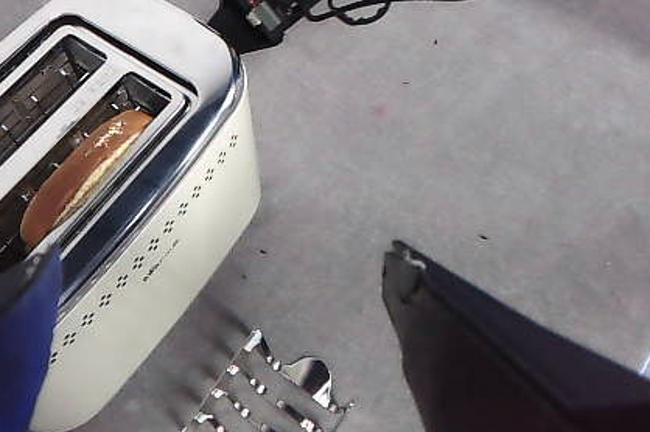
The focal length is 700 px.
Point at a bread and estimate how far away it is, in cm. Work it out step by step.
Pixel: (73, 182)
Endpoints: (22, 236), (139, 111)
Apparent size = √((139 − 22)² + (236 − 111)²) = 171 px
Actual size ≈ 9.6 cm
Distance from the camera = focal length × actual size / apparent size = 700 × 9.6 / 171 = 39.3 cm
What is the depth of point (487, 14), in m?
0.638
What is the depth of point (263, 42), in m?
0.607
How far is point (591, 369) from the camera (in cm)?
8.5
